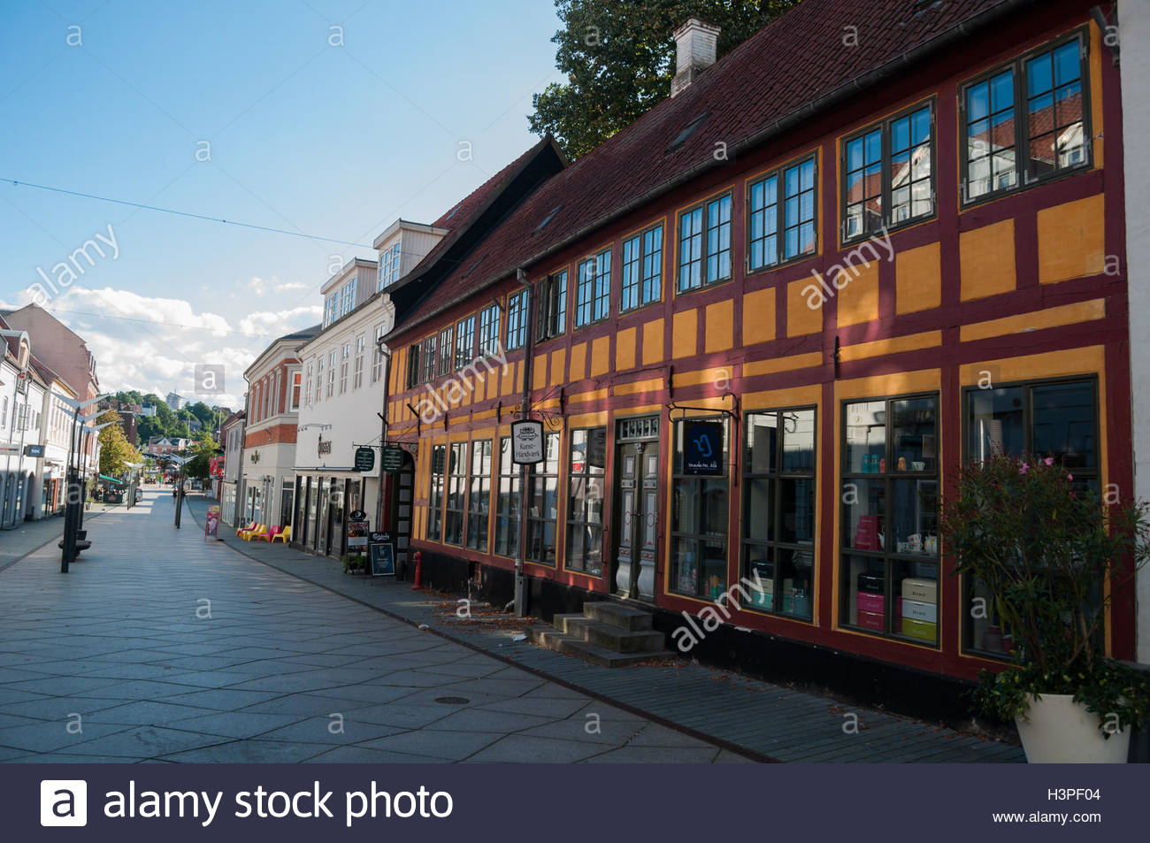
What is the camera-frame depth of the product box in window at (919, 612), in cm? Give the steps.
Opposite edges: (901, 608), (937, 613)
Physical size across the line of sight ~ 31.9 cm
Size in pixels = sqrt((937 - 901)**2 + (613 - 608)**2) = 36 px
Focal length ~ 850 px
Depth = focal length * physical size / size in pixels = 850 * 31.9 / 36 = 753.2 cm
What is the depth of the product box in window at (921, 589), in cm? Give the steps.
Opposite edges: (901, 587), (937, 592)
Physical size across the line of sight ~ 32.5 cm
Size in pixels = sqrt((937 - 901)**2 + (592 - 587)**2) = 36 px
Depth = focal length * physical size / size in pixels = 850 * 32.5 / 36 = 767.4 cm
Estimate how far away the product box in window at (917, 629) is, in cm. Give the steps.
Opposite edges: (901, 628), (938, 633)
Physical size across the line of sight ~ 33.2 cm
Size in pixels = sqrt((938 - 901)**2 + (633 - 628)**2) = 37 px
Depth = focal length * physical size / size in pixels = 850 * 33.2 / 37 = 762.7 cm
